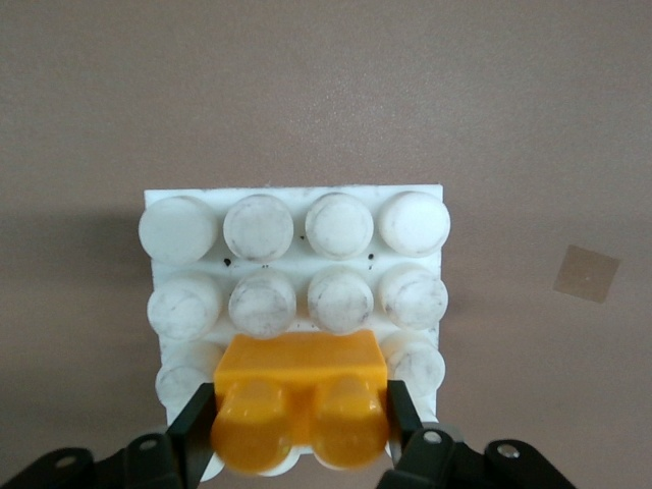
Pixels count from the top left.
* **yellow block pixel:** (x=302, y=392)
